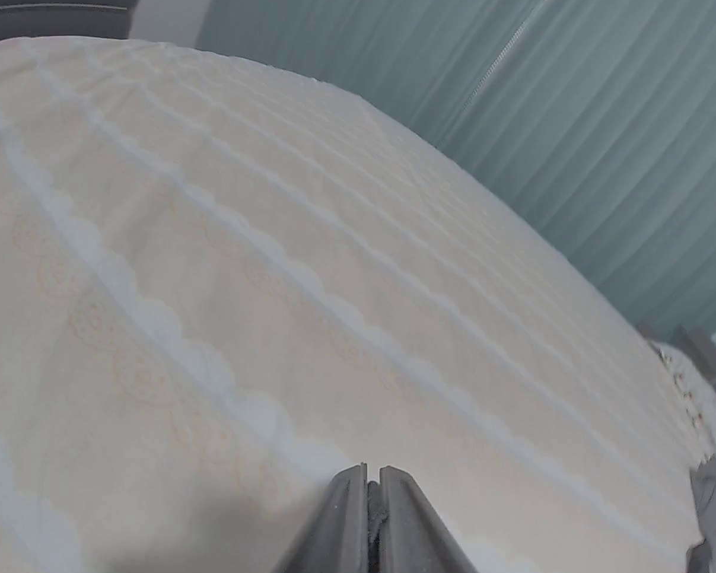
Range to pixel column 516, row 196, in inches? 49.1 in.
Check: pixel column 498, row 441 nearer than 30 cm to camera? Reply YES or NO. YES.
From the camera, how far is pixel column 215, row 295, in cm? 13.3 cm.
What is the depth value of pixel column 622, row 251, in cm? 112.3 cm.
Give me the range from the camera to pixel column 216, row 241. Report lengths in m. 0.157 m.
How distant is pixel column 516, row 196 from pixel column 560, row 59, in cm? 62.7 cm.
